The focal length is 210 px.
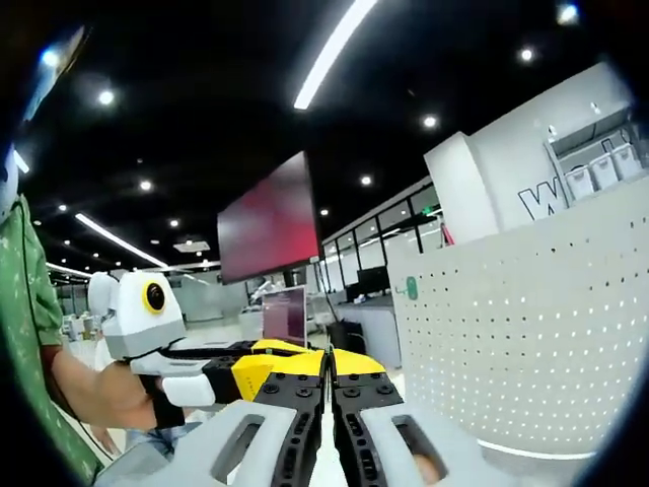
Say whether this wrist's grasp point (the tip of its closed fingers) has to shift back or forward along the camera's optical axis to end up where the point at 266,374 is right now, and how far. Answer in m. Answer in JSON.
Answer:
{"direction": "back", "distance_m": 0.024}

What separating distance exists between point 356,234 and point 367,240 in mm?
421

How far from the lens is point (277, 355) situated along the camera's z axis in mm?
128

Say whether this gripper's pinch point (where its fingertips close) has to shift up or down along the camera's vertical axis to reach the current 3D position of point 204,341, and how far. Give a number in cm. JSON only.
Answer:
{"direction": "down", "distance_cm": 2.2}

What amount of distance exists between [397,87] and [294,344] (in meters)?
2.572

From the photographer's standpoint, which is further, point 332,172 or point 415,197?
point 415,197

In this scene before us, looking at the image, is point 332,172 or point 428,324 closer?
point 428,324

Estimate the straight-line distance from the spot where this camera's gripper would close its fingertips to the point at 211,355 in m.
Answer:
0.100

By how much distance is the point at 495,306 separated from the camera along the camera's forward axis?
0.708 feet

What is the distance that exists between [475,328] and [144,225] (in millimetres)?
4946

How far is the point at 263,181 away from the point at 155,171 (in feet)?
8.384

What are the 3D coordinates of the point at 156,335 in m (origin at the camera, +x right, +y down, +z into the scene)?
(-0.133, 0.065, 0.118)

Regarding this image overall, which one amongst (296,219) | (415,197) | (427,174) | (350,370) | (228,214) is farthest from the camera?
(415,197)

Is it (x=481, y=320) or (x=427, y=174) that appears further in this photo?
(x=427, y=174)

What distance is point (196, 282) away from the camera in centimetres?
519.8

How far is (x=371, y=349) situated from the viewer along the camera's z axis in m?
2.332

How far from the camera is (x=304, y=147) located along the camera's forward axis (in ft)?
8.607

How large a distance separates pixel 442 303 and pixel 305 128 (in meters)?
2.550

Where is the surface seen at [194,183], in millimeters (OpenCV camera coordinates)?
(-1989, -1020, 2634)

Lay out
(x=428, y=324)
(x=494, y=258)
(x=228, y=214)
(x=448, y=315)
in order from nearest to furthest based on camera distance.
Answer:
(x=494, y=258), (x=448, y=315), (x=428, y=324), (x=228, y=214)

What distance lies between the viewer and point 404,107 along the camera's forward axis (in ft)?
6.905

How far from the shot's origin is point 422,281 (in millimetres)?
344

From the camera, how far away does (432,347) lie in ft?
1.058

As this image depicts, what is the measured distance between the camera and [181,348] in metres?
0.130

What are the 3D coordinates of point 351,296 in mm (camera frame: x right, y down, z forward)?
(329, 629, 2925)

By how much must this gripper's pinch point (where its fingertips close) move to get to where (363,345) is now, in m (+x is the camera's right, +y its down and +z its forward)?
(0.425, 1.090, 2.287)

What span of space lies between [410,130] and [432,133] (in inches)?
15.07
